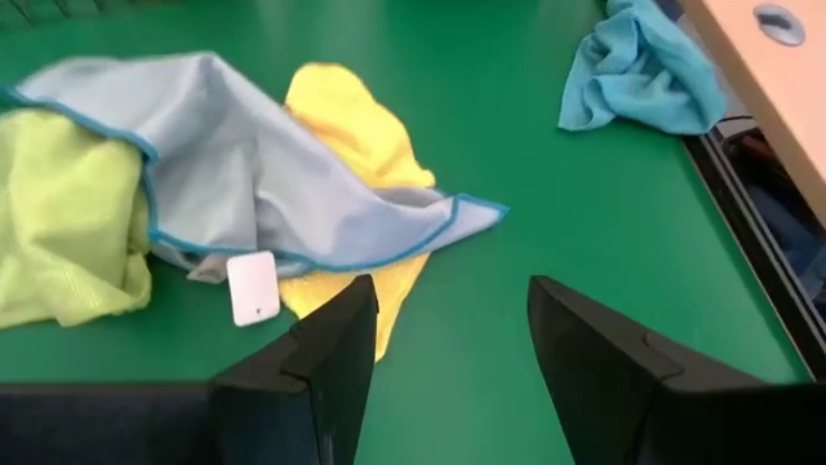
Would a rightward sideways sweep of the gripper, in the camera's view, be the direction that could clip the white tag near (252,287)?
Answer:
no
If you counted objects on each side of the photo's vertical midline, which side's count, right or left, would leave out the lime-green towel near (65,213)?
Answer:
right
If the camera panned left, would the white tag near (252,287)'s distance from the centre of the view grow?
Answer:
no
